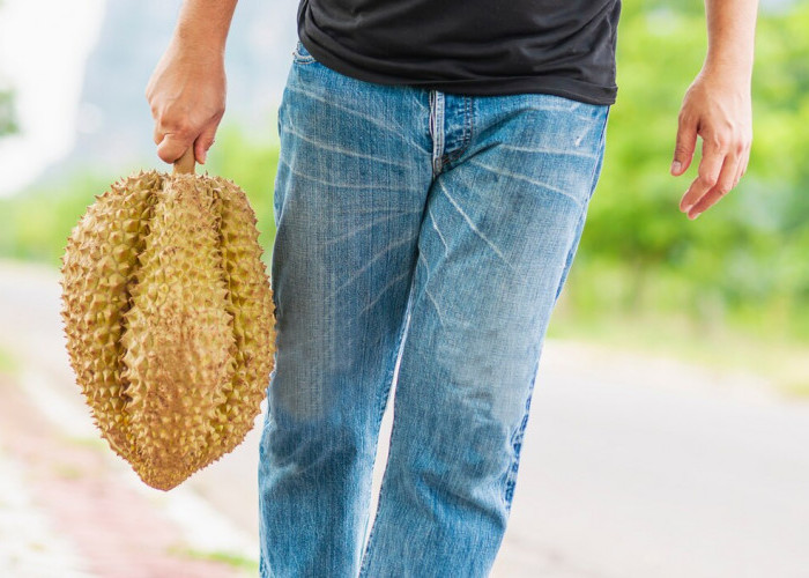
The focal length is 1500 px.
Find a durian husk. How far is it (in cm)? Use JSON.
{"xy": [170, 319], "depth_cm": 159.3}
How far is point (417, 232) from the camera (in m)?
1.682
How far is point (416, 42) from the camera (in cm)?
160.2
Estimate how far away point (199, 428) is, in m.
1.611
